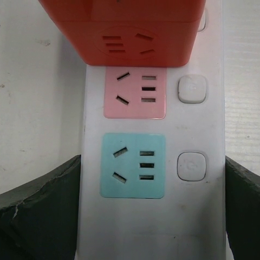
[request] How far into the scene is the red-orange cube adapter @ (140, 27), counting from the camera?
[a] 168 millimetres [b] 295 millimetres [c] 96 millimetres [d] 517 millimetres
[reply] [c] 96 millimetres
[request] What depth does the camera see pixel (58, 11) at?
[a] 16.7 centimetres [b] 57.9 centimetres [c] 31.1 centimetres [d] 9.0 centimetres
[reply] [d] 9.0 centimetres
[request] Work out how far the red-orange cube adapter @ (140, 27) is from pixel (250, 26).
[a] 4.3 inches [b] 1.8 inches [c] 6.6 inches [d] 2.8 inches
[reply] [a] 4.3 inches
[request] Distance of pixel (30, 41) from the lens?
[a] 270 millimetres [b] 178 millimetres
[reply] [b] 178 millimetres
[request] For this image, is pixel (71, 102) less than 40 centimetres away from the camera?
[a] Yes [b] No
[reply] [a] Yes
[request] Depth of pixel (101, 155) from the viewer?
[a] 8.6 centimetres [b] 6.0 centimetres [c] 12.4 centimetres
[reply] [c] 12.4 centimetres
